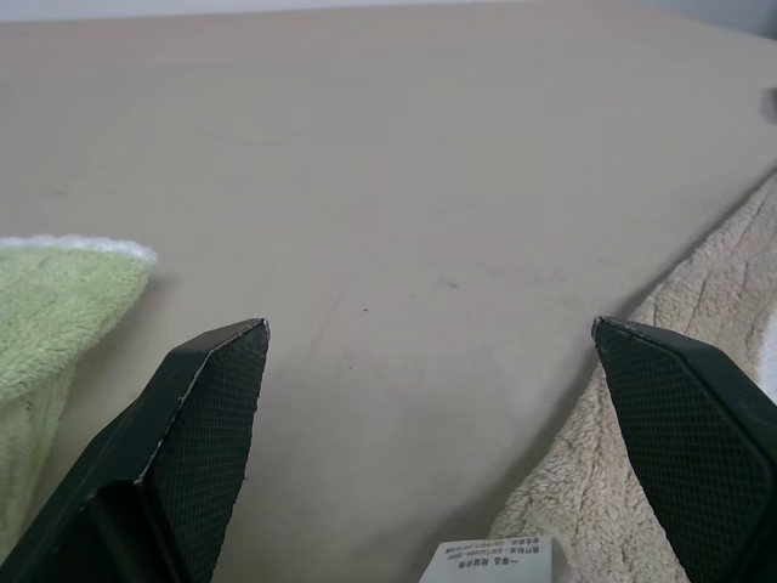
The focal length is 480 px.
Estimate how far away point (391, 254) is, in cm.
22.3
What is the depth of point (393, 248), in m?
0.227
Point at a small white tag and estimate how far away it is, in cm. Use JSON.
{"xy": [519, 559], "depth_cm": 10.5}
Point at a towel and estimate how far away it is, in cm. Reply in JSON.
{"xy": [68, 288], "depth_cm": 14.7}
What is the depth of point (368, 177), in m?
0.277
